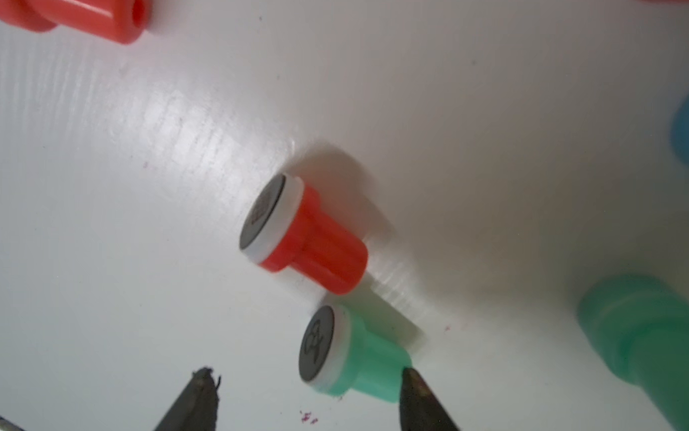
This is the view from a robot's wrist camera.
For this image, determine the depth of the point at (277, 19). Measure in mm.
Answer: Around 87 millimeters.
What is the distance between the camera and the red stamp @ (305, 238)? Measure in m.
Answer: Maybe 0.094 meters.
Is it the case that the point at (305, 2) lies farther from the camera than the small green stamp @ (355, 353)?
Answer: no
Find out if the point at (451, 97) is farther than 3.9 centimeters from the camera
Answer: yes
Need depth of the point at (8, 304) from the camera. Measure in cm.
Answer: The point at (8, 304) sits about 13.9 centimeters away.
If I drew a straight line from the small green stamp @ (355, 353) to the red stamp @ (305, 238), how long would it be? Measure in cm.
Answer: approx 4.0 centimeters
